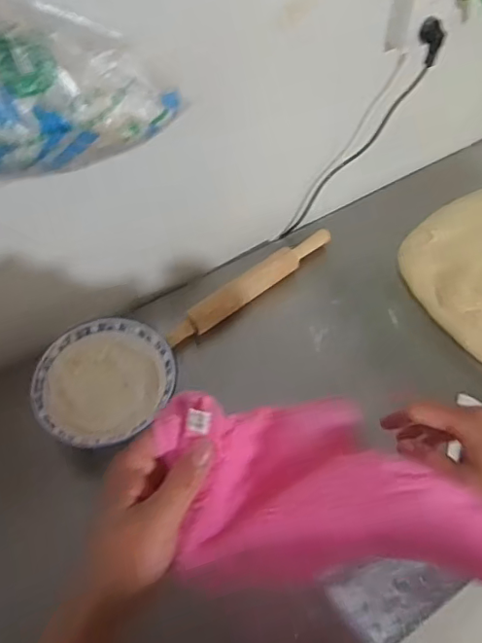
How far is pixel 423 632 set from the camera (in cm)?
156.9

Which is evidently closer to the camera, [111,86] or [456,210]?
[111,86]

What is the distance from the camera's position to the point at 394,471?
1.363 feet

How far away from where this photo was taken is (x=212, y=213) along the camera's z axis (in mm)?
877

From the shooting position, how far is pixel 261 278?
912mm

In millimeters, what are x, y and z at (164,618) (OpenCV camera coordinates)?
(-82, 320, 618)

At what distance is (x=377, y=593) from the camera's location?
2.263 ft

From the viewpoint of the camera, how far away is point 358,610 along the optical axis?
2.243 feet

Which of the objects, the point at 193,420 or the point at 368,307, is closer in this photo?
the point at 193,420

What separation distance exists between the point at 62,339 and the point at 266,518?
51.3 centimetres

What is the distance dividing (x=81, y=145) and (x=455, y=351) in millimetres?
642

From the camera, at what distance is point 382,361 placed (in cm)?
85.9

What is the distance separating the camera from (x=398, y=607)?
0.688m

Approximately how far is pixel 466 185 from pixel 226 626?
1046 mm

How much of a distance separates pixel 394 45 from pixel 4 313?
2.311ft

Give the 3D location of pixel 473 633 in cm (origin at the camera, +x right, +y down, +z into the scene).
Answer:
(63.6, 84.6, 154.4)

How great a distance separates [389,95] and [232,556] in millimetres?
737

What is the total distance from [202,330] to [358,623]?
445mm

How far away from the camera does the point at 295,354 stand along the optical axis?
2.917ft

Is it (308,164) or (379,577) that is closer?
(379,577)

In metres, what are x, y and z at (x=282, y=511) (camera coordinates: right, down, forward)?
(0.028, 0.128, 0.381)

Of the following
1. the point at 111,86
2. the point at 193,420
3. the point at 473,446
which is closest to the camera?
the point at 193,420

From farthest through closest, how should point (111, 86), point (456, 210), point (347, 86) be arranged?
1. point (456, 210)
2. point (347, 86)
3. point (111, 86)
